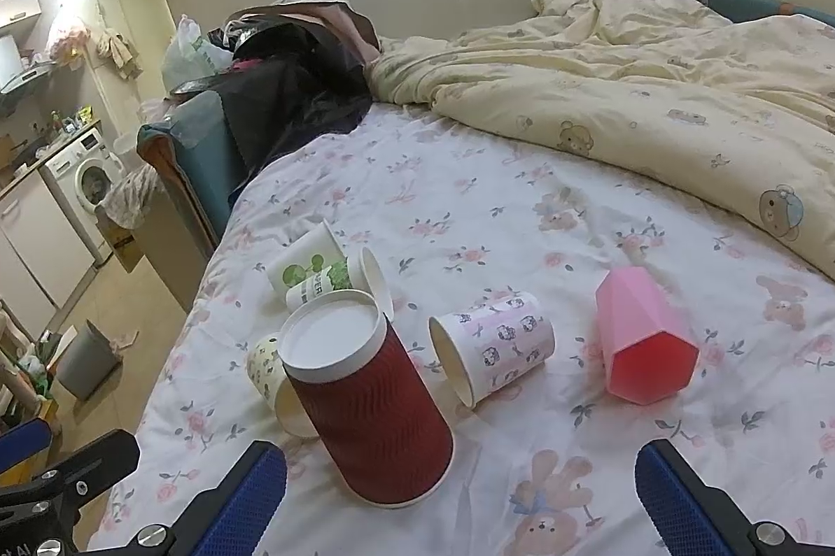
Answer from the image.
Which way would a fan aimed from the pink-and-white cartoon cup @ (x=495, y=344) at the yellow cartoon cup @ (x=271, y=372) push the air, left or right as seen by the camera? left
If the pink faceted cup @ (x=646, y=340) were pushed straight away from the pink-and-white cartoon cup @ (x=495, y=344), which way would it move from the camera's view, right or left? right
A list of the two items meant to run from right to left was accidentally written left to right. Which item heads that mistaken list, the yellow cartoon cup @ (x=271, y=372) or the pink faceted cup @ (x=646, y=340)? the yellow cartoon cup
